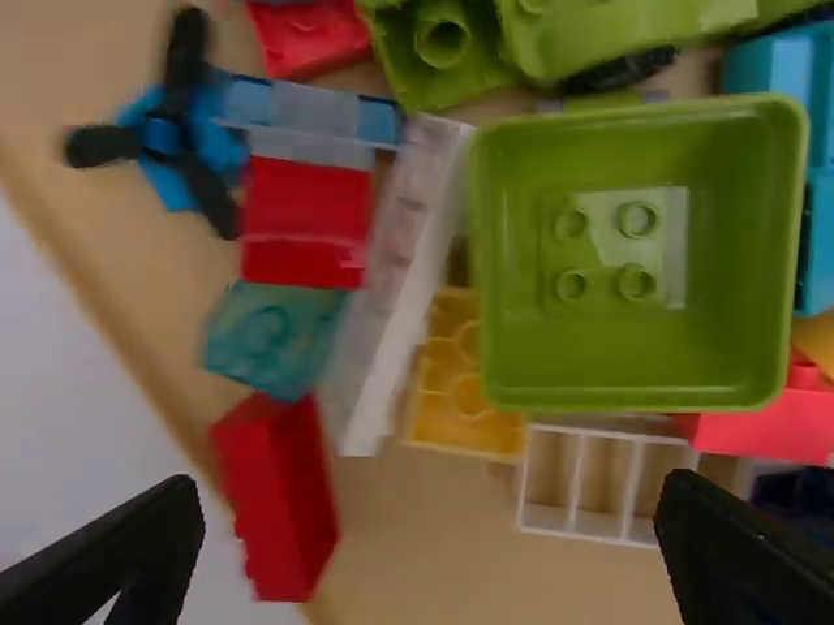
**fingertips to the red block at (x=280, y=501), forward component along the gripper's pointing direction only (inches)?**
1.8 inches.

**gap between jaw tips and the yellow block at (x=456, y=404) (inches)?**
It measures 1.9 inches.

**The red block at (x=280, y=501), left of the hand or right of it?**
Left!

**How much do I need to move up or down, in my own frame, to center the gripper on the red block at (x=280, y=501) (inches)?**
That's 1.9 inches down, gripper frame.

